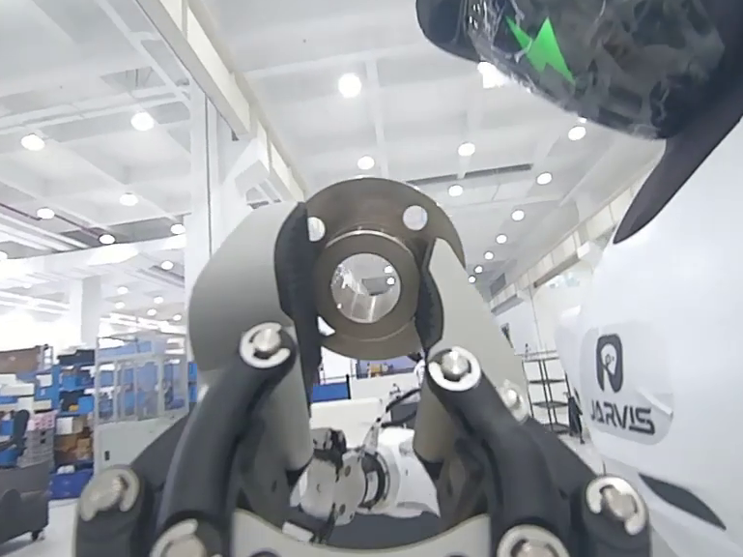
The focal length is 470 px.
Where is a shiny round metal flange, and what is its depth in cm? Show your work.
Pixel: (359, 214)
Opposite edges: (381, 178), (394, 356)
Apparent span = sqrt((394 - 381)^2 + (356 - 178)^2) = 178 px
Actual span: about 5.1 cm
Distance from the camera = focal length * actual span / apparent span = 470 * 5.1 / 178 = 13.5 cm
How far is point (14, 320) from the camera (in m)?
6.50
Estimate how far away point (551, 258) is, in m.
7.35
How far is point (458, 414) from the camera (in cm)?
8.2
